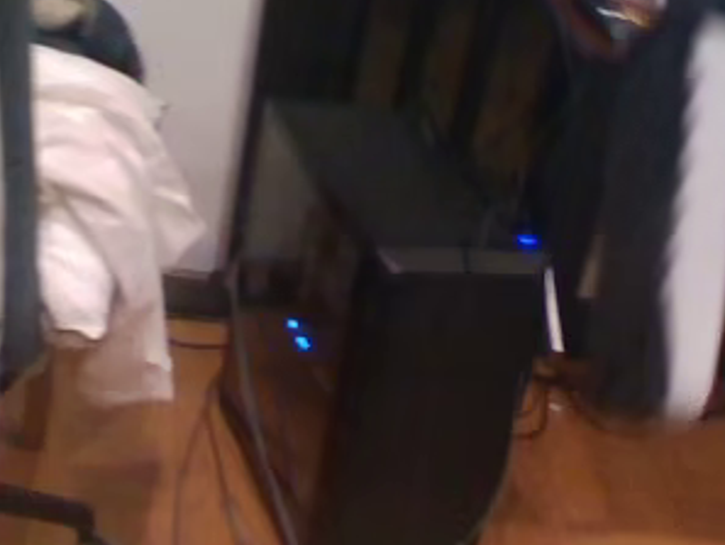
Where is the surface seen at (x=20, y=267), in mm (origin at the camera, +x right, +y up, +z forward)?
(-267, 3, 1192)

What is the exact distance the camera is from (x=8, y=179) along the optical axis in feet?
3.697

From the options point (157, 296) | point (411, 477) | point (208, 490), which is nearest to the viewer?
point (157, 296)

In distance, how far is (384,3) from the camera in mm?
2104

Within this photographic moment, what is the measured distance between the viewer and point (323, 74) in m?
2.164

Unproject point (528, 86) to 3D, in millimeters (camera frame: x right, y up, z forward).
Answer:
(192, 215, 1732)

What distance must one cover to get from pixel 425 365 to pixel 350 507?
0.201 metres

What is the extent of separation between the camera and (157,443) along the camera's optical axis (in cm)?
205.1

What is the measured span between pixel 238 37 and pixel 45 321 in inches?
30.31

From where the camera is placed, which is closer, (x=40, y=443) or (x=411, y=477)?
(x=411, y=477)

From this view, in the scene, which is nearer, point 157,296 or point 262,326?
point 157,296

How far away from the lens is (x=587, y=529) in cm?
210.9

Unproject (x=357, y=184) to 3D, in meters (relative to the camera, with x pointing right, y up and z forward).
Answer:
(-0.005, 0.103, 1.765)

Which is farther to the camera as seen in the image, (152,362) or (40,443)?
(40,443)

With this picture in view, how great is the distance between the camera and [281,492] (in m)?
1.919

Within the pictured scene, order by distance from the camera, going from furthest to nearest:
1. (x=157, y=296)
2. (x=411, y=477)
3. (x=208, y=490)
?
1. (x=208, y=490)
2. (x=411, y=477)
3. (x=157, y=296)

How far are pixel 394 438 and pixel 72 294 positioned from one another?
1.633ft

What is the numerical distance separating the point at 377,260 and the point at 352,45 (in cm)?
61.2

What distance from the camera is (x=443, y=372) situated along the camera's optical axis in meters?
1.669

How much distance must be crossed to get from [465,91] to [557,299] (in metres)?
0.372

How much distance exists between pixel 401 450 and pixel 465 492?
0.112 meters

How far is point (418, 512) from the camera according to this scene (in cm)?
175.8

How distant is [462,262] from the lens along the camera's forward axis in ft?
5.369
